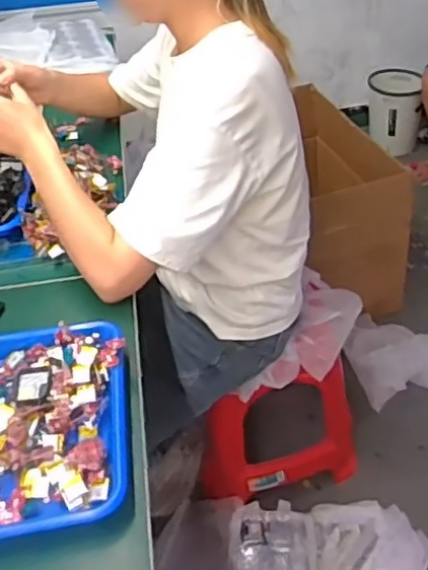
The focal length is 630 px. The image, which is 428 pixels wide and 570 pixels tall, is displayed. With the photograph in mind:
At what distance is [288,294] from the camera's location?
1.02m

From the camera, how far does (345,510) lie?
1.10 m

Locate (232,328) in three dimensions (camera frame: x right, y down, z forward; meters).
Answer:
(0.032, 0.066, 1.011)

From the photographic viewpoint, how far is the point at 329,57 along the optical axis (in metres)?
2.28

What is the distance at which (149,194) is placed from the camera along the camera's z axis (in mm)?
791

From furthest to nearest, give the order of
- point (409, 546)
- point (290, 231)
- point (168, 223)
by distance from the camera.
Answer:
1. point (409, 546)
2. point (290, 231)
3. point (168, 223)

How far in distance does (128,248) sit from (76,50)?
0.69m

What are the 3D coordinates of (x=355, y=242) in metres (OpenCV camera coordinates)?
(0.370, -0.112, 1.612)

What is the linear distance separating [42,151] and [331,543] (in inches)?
29.85

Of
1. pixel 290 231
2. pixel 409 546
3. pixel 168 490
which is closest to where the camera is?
pixel 290 231

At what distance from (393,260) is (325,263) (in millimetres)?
184

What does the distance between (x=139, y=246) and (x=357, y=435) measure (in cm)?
91.0

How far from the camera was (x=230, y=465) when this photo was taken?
49.87 inches

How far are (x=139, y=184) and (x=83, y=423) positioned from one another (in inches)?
11.77

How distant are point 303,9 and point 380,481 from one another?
1.58 m

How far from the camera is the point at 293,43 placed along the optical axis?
221.8 centimetres

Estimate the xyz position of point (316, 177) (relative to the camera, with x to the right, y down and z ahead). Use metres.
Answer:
(0.328, -0.343, 1.957)

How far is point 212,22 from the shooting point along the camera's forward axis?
31.93 inches

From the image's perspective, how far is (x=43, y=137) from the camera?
2.728ft

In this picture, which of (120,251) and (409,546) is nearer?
(120,251)

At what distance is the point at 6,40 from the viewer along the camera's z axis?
129.7cm

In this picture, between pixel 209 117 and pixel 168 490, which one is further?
pixel 168 490
